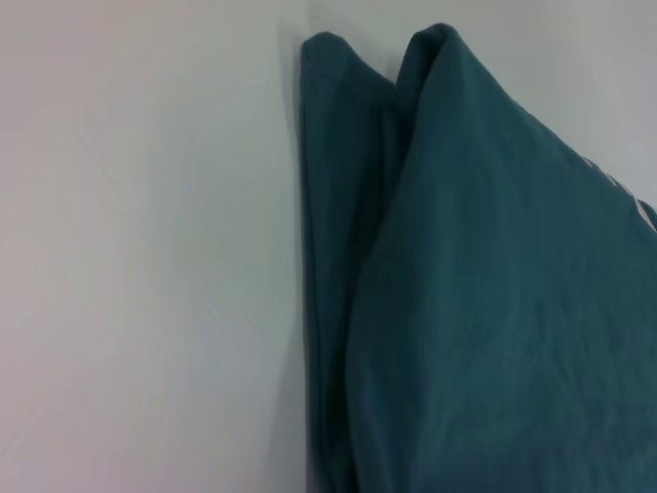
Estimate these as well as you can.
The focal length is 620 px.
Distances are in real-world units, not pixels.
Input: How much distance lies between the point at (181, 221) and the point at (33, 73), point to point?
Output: Straight line: 6.3 cm.
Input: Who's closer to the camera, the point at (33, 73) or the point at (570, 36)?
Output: That would be the point at (33, 73).
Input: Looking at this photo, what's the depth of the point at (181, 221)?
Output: Depth: 20.7 cm.
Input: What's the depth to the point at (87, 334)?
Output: About 17.2 cm.
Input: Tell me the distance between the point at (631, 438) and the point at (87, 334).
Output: Around 27.5 cm, point to point.
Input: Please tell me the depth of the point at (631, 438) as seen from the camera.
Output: 31.9 cm or so.
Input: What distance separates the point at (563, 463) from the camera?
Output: Its depth is about 27.0 cm.
